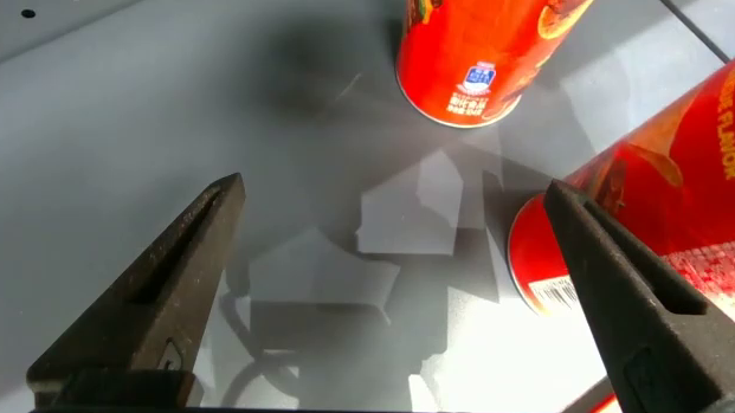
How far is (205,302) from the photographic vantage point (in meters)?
0.100

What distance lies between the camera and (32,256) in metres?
0.168

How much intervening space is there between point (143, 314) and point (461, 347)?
13.1 cm

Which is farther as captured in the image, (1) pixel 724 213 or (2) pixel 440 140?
(2) pixel 440 140

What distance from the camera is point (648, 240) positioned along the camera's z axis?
10.2cm

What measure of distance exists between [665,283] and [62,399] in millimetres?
120

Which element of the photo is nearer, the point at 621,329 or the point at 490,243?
the point at 621,329

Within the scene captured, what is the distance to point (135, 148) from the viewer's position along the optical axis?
0.185 meters

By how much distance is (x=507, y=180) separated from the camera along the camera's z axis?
192 mm

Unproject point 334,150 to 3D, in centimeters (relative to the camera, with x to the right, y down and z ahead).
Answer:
(-1.6, -2.7, 19.0)

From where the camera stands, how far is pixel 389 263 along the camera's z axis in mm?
176

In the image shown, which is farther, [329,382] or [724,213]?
[329,382]

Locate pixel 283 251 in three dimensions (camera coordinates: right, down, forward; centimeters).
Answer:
(-3.8, 2.0, 17.5)

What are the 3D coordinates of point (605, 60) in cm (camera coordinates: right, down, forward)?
(13.4, -8.2, 21.9)

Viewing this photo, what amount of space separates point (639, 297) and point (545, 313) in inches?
3.64

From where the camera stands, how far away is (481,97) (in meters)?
0.172

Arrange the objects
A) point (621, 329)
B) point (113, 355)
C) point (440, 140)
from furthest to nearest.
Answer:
point (440, 140)
point (621, 329)
point (113, 355)

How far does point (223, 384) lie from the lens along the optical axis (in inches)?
6.20

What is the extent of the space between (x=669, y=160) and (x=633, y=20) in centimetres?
18.4

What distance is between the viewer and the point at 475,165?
193 mm

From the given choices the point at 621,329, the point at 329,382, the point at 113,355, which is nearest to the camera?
the point at 113,355

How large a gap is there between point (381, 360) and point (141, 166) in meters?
0.143

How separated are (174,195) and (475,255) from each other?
0.469ft
